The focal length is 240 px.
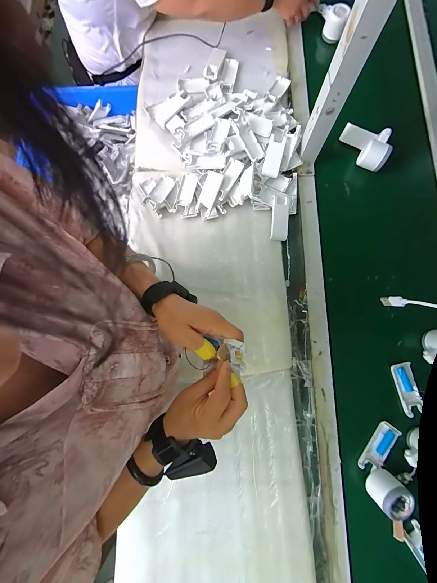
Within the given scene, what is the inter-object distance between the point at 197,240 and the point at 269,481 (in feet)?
1.730

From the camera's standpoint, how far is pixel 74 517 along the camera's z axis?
0.193m

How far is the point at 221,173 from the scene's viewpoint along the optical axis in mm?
569

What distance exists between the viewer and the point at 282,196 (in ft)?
1.830

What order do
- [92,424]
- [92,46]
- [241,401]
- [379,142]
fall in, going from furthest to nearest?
[92,46] > [379,142] > [241,401] > [92,424]

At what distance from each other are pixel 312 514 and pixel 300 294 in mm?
430

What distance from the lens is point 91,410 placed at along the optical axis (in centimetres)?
22.9

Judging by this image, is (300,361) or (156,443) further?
(300,361)

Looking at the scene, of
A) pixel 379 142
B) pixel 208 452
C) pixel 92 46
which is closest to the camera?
pixel 208 452

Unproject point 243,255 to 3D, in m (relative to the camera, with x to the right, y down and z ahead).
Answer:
(0.058, -0.084, 0.554)

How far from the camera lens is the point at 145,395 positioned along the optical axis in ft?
0.959

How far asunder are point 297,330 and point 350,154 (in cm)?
47.5

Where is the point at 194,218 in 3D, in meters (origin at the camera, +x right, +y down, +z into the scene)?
(-0.058, -0.176, 0.571)

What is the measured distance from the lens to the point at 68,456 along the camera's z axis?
20.8 centimetres

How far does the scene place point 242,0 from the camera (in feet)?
1.874

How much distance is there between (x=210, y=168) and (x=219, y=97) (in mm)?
193

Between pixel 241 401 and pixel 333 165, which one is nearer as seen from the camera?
pixel 241 401

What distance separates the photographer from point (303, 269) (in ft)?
1.818

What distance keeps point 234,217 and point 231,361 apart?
37.8 centimetres

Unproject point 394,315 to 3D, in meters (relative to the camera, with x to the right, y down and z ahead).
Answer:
(0.400, 0.053, 0.539)

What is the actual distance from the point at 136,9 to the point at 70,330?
860mm

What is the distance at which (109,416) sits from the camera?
25.0 cm
